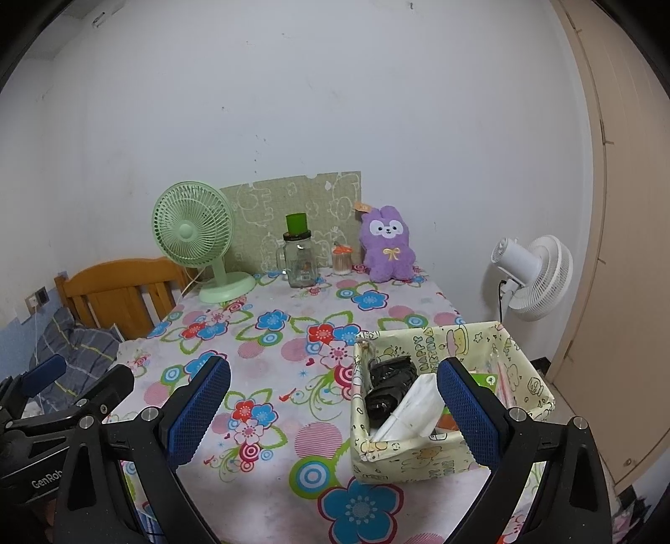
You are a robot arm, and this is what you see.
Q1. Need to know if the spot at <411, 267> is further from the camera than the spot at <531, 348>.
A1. no

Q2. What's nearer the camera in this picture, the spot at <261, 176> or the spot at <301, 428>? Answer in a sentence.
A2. The spot at <301, 428> is nearer.

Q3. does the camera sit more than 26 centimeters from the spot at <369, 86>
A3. yes

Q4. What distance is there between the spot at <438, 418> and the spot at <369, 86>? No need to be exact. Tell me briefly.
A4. ~79 centimeters

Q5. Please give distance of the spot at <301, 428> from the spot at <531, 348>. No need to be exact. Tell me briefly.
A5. Approximately 125 centimeters.

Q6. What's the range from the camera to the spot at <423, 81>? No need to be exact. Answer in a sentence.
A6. That's 56 centimeters.

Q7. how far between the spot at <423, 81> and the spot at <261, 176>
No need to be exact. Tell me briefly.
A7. About 58 centimeters.

